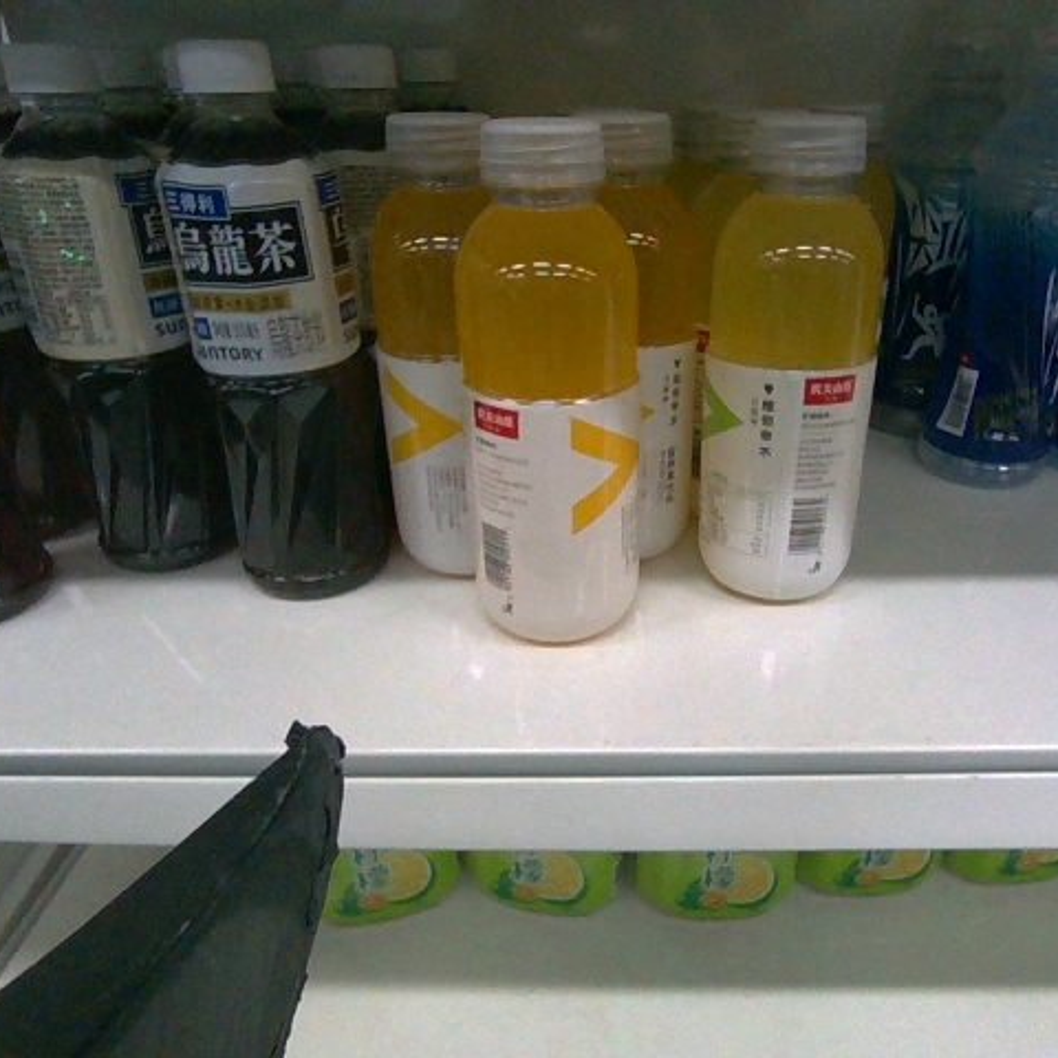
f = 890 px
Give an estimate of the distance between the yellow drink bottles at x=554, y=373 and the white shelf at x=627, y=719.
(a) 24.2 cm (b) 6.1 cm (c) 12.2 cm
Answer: (c) 12.2 cm
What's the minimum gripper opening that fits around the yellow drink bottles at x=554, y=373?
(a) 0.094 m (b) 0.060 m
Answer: (b) 0.060 m
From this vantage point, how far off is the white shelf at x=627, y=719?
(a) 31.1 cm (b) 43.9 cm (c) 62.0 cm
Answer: (a) 31.1 cm
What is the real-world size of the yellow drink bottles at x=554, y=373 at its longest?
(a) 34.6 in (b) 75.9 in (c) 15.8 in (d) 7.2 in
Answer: (d) 7.2 in
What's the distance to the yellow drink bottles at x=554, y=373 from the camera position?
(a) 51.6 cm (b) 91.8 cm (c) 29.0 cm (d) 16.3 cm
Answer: (c) 29.0 cm
